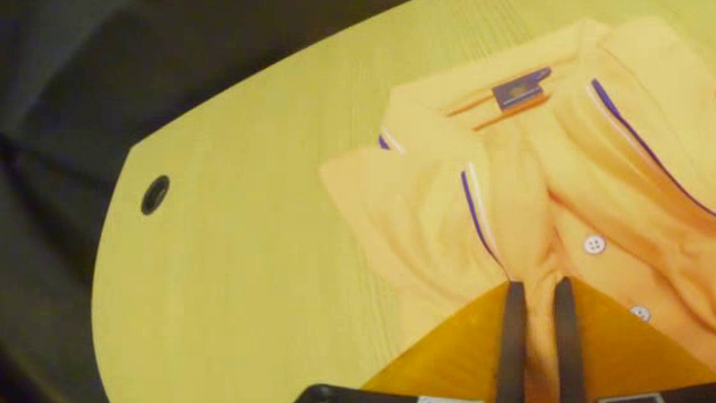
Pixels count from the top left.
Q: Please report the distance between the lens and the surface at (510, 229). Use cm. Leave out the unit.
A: 15.7
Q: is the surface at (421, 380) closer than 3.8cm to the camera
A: No
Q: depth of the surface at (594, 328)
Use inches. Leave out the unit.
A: 4.0
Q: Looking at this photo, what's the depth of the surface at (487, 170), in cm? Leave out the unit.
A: 17.2
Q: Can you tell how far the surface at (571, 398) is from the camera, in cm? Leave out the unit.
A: 7.5
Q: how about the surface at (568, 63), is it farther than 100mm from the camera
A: Yes
